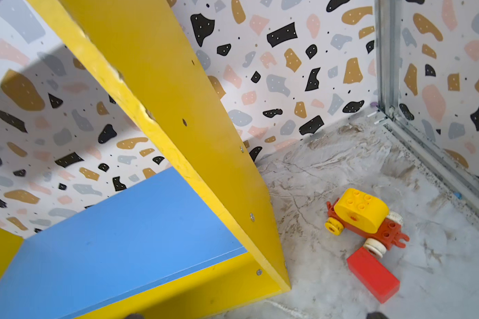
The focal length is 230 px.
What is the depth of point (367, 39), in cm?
43.7
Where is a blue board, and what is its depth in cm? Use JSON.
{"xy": [151, 235], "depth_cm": 32.1}
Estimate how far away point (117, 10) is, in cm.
14.9
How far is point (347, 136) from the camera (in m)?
0.475
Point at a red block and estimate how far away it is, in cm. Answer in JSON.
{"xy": [380, 282], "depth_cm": 27.8}
